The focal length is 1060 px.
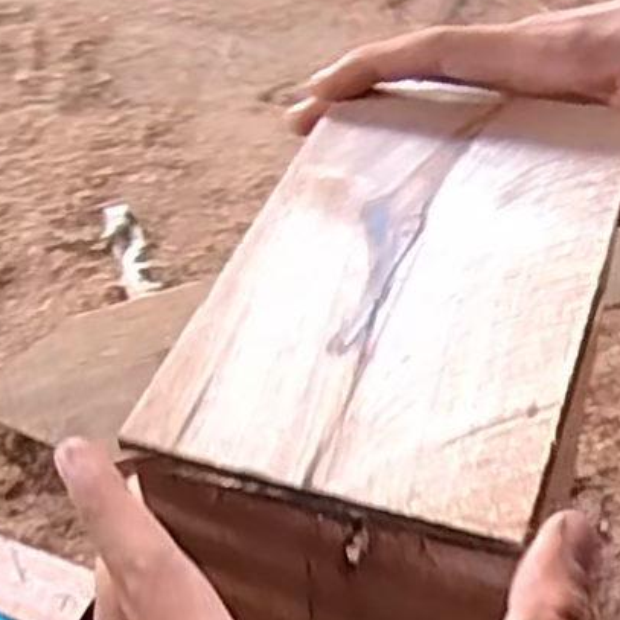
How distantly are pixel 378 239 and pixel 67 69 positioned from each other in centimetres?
60.0

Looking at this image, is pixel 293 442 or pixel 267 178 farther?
pixel 267 178

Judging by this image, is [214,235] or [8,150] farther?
[8,150]

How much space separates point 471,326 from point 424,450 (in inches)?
1.89

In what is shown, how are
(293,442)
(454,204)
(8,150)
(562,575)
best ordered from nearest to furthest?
(562,575) → (293,442) → (454,204) → (8,150)

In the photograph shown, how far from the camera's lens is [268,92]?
32.87 inches

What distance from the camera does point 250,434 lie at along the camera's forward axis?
0.951 feet

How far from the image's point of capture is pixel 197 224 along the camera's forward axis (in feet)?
2.384

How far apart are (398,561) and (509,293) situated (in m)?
0.090

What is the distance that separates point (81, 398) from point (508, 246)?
32.6cm

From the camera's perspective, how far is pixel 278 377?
30.5 cm

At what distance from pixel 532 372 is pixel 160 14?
73.0 centimetres

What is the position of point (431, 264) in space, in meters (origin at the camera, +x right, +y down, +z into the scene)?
(0.039, -0.014, 0.335)

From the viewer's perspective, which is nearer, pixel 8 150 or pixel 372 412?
pixel 372 412

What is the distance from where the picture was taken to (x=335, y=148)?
382 millimetres

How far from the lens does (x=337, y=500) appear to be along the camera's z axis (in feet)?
0.905

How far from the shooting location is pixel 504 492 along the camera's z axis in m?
0.271

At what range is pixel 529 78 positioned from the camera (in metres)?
0.384

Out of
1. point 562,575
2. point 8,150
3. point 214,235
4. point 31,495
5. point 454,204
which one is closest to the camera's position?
point 562,575

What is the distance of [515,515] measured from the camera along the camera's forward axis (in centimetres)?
26.5

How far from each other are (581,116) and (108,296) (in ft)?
1.241

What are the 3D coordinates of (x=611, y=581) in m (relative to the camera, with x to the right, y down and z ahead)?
(0.150, 0.135, 0.521)

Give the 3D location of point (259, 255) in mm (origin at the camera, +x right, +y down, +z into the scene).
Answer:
(-16, -17, 341)
